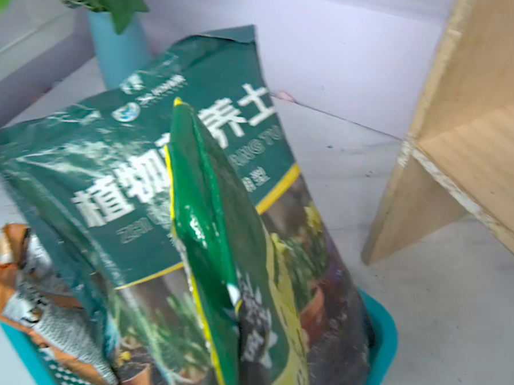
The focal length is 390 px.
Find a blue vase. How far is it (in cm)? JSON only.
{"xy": [125, 55], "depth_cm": 60.0}
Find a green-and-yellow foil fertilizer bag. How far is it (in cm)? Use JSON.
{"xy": [236, 263], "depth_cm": 9.7}
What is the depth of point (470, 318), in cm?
47.0
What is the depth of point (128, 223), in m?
0.282
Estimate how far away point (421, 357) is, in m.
0.446
